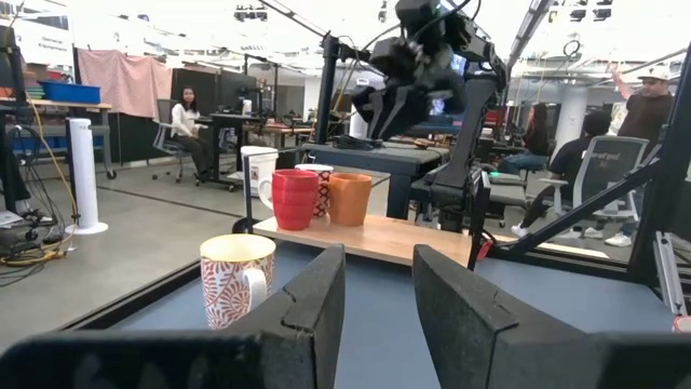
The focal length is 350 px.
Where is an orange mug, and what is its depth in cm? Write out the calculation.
Position in the image: (349, 184)
Edges: (329, 199), (367, 199)
Span in pixels = 367 - 329 = 38 px
Physical span ≈ 7.5 cm
Depth = focal length × physical span / span in pixels = 350 × 7.5 / 38 = 69.1 cm
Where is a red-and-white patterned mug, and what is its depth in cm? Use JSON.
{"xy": [239, 254], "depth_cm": 38.5}
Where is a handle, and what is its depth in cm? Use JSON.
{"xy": [253, 275], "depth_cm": 36.6}
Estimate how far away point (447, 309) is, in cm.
7.8
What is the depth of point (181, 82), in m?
4.265
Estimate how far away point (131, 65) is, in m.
4.357
